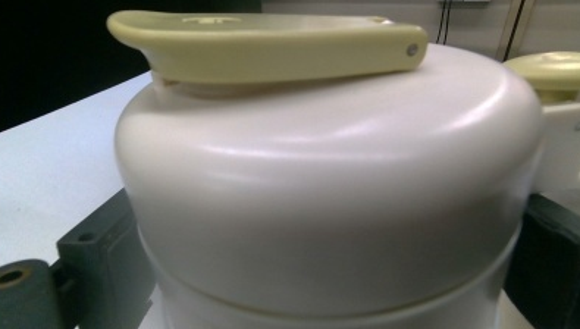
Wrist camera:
Give the depth of the surface at (448,121) relative to the camera. Give it in m. Just the number. Answer: 0.047
What distance is there between the surface at (455,18) and the surface at (527,13)? Give it in m. Just the number. Answer: 0.216
Which is the more distant of the surface at (455,18) and the surface at (110,113)? Answer: surface at (455,18)
which one is more distant the surface at (27,254) or the surface at (486,47) Answer: surface at (486,47)
